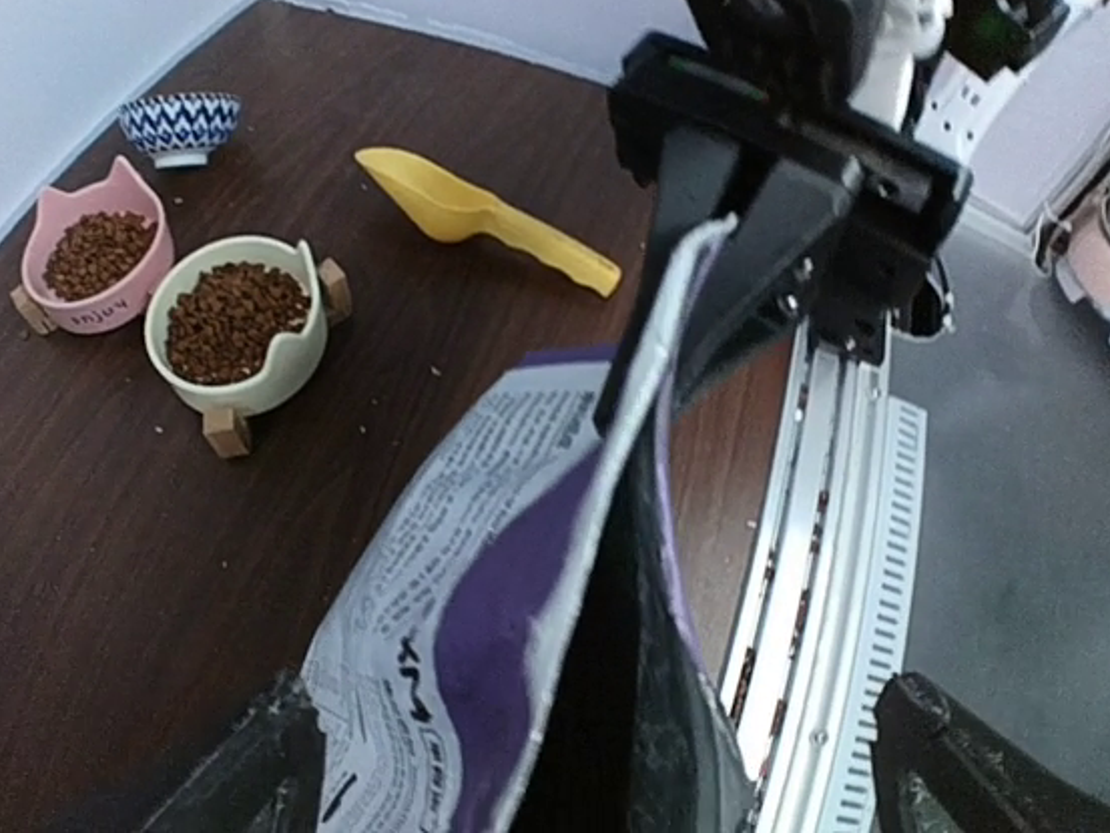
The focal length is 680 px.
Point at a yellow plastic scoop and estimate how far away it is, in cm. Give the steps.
Pixel: (458, 201)
Edges: (355, 161), (612, 293)
Size in pixels = √((612 - 355)² + (293 - 161)²) = 289 px
Actual size ≈ 22.6 cm
Depth = focal length · actual size / size in pixels = 680 · 22.6 / 289 = 53.2 cm
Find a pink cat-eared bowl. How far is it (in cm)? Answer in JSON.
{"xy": [83, 316], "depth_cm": 39.3}
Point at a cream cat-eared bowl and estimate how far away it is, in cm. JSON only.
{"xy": [263, 392], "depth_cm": 39.2}
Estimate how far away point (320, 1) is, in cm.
72.0
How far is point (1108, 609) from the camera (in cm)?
44.7
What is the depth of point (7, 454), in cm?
36.7
